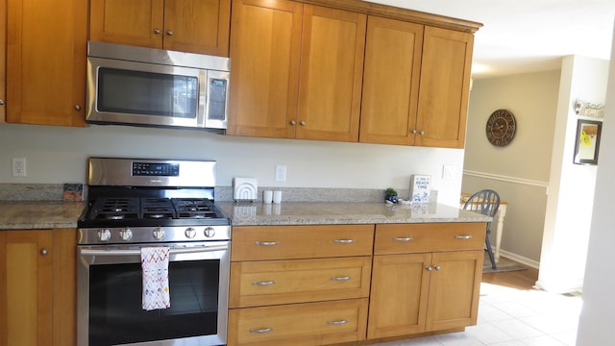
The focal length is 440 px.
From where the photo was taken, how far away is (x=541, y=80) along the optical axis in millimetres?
5074

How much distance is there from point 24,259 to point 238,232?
1.02m

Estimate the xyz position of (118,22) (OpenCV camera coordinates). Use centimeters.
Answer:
(-102, -81, 235)

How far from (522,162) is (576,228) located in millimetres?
1225

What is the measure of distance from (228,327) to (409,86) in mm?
1940

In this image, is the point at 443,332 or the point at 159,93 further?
the point at 443,332

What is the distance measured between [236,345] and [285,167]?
1.20 metres

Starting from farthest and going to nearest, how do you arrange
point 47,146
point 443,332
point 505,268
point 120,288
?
point 505,268
point 443,332
point 47,146
point 120,288

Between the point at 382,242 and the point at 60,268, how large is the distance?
1.76 m

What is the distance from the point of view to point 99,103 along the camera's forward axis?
91.2 inches

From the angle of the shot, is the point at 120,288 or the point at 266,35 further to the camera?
the point at 266,35

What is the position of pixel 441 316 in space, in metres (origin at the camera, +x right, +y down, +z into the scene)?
(0.90, 0.96, 2.92)

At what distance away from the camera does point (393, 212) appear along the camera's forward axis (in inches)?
114

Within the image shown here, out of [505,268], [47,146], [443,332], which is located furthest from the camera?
[505,268]

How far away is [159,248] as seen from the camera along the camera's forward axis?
7.18 ft

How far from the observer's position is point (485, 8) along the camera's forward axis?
2.84 m

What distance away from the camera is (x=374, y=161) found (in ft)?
10.8

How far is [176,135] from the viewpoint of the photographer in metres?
2.78

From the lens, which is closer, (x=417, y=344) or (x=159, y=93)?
(x=159, y=93)

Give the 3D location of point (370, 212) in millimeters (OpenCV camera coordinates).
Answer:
(411, 260, 2848)

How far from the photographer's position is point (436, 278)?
287 cm

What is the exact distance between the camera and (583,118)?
13.7 ft

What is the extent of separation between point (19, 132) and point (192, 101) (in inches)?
40.7
